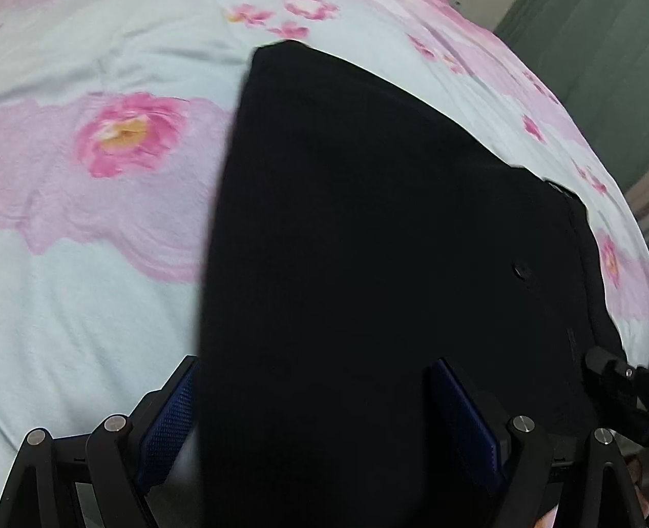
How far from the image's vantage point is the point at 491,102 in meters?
0.359

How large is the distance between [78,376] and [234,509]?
7.2cm

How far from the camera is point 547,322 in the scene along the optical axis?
158 mm

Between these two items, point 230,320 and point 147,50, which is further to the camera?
point 147,50

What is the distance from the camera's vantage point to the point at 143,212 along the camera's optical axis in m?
0.131

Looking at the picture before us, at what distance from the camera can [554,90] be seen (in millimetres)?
1255

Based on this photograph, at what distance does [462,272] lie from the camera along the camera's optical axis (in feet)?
0.487

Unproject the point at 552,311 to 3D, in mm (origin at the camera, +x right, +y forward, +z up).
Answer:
(148, 164, -29)

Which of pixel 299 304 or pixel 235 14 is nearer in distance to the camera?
pixel 299 304

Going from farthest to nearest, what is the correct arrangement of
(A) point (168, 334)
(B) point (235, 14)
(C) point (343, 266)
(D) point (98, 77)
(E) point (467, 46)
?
(E) point (467, 46) → (B) point (235, 14) → (D) point (98, 77) → (C) point (343, 266) → (A) point (168, 334)

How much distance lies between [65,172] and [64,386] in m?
0.114

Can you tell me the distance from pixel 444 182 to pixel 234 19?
0.811ft

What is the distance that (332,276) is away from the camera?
123 mm

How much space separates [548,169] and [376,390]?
0.400 metres

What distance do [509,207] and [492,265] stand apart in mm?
57

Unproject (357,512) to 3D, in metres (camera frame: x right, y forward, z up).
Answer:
(0.012, 0.084, -0.086)

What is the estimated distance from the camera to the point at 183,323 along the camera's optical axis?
111 mm

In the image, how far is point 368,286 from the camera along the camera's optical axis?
0.127 m

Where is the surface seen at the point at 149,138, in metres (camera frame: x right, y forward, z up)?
(-0.101, 0.153, 0.074)

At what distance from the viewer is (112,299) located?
105mm

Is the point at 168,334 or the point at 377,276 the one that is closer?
the point at 168,334

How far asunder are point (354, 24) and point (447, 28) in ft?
1.237

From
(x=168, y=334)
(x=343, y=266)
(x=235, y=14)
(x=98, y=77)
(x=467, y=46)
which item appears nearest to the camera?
(x=168, y=334)
